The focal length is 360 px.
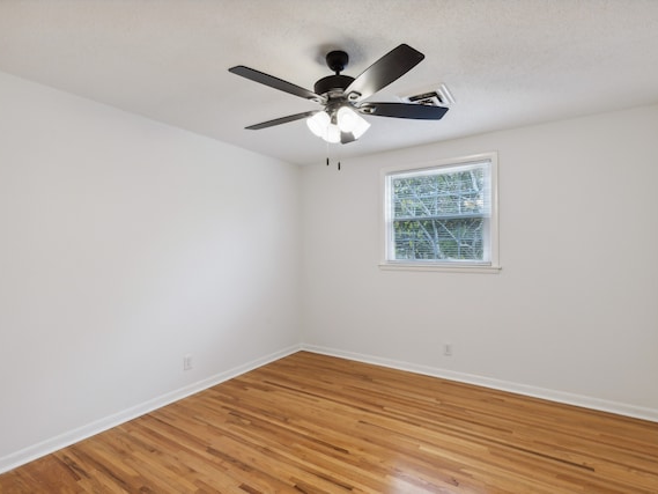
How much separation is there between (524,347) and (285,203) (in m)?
2.99

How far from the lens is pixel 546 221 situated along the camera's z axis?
3101 millimetres

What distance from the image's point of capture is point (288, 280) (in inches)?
178

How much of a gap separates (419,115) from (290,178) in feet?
8.82

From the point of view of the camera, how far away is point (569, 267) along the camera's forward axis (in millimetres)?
3001

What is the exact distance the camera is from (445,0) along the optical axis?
5.07ft

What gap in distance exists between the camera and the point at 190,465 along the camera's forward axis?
222cm

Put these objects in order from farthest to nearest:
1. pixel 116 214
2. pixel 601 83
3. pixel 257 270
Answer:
pixel 257 270
pixel 116 214
pixel 601 83

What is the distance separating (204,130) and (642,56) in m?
3.15

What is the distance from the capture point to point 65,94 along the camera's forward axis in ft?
8.19

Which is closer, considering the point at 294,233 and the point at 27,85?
the point at 27,85

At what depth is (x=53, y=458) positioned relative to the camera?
232 cm

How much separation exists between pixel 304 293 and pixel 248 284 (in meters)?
0.94

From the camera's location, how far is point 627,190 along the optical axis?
277 cm

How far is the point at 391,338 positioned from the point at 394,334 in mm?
63

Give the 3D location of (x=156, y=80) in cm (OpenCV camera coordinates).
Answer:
(-110, -106, 232)

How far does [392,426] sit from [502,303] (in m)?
1.54

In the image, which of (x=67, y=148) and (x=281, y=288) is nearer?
(x=67, y=148)

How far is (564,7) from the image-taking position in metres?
1.58

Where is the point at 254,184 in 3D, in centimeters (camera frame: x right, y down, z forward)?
(-82, -70, 404)

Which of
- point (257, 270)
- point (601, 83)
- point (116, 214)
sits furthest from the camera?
point (257, 270)

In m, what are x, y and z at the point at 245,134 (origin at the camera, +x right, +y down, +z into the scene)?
(-0.78, -1.06, 3.41)

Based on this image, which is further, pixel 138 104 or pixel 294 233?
pixel 294 233
